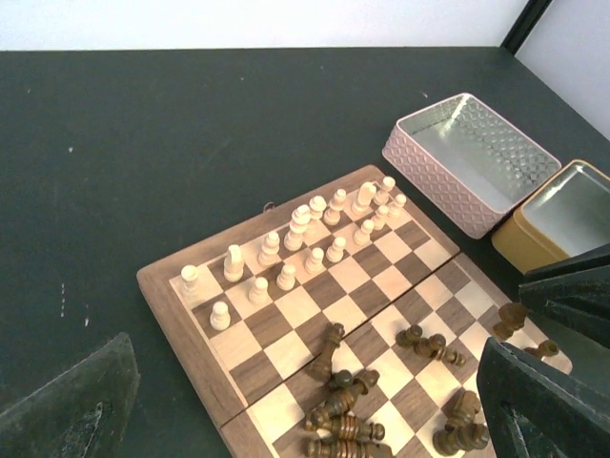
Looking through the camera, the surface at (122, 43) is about 21.6 in away.
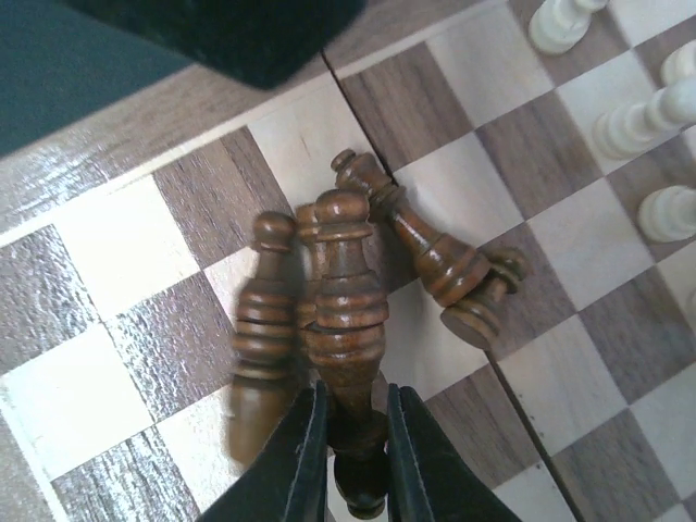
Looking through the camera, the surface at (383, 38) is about 4.9 in away.
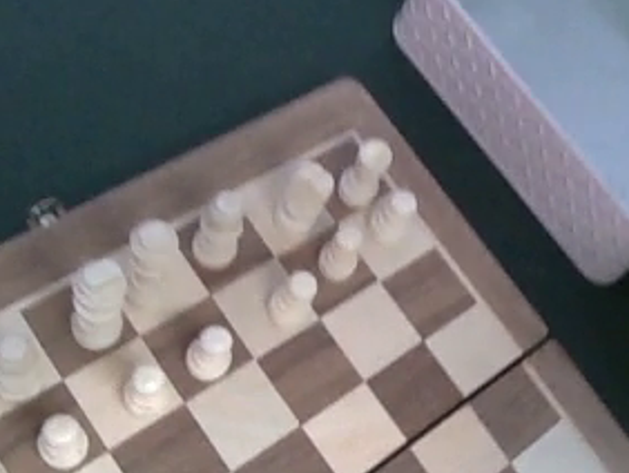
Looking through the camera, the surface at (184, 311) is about 13.0 in away.
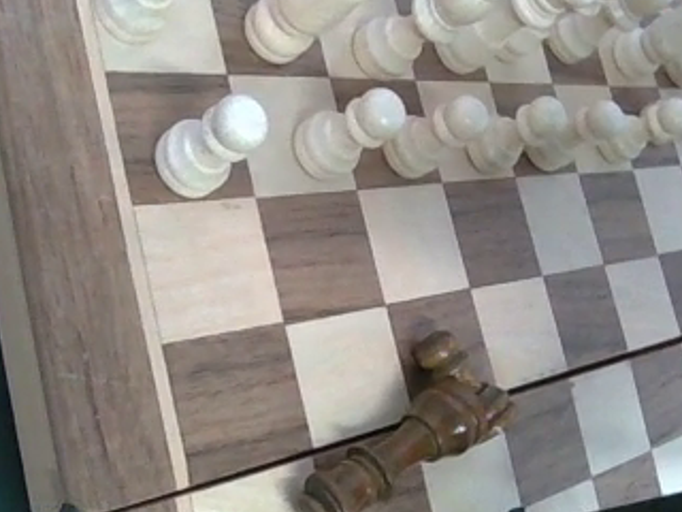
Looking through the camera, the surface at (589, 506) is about 9.2 in away.
